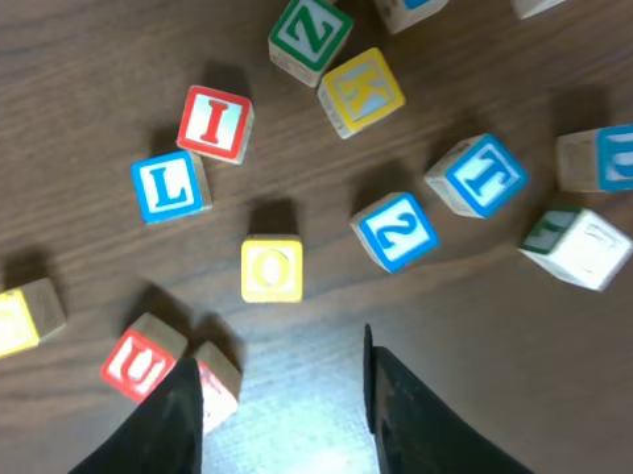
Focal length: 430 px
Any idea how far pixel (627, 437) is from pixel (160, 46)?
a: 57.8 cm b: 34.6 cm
b
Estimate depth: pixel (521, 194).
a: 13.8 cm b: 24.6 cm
b
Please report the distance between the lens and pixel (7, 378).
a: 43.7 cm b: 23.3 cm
b
